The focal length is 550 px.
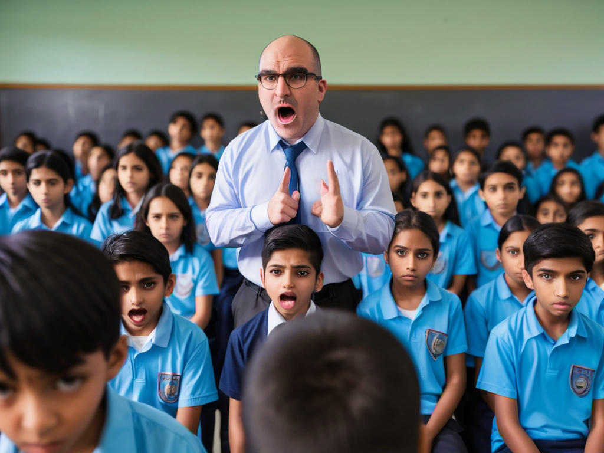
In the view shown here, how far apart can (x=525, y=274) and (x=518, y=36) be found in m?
4.56

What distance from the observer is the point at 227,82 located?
18.7 feet

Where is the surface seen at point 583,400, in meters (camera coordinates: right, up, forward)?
(0.86, -0.53, 1.69)

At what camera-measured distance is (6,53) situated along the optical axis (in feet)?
18.3

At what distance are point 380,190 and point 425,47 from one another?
14.0ft

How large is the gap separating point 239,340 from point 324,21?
4591 mm

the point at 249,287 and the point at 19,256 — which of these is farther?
the point at 249,287

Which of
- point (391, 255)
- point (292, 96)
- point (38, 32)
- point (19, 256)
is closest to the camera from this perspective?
point (19, 256)

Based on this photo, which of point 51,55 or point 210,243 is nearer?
point 210,243

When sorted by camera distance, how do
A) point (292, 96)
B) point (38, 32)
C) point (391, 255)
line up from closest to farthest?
point (292, 96), point (391, 255), point (38, 32)

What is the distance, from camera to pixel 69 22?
555 cm

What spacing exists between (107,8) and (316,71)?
4.56 metres

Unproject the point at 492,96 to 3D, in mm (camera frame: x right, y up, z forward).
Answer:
(1966, 1344, 5703)

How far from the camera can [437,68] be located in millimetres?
5699

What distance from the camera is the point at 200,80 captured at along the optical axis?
18.6 ft

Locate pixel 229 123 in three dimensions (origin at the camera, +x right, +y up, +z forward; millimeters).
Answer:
(-763, 1078, 5777)

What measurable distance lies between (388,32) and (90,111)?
3164 mm

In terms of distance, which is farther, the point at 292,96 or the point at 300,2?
the point at 300,2

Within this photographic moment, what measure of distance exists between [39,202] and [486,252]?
7.95 ft

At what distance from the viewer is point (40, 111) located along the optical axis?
5.68m

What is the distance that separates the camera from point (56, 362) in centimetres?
64

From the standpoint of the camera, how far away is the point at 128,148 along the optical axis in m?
3.12

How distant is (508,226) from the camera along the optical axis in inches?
94.0
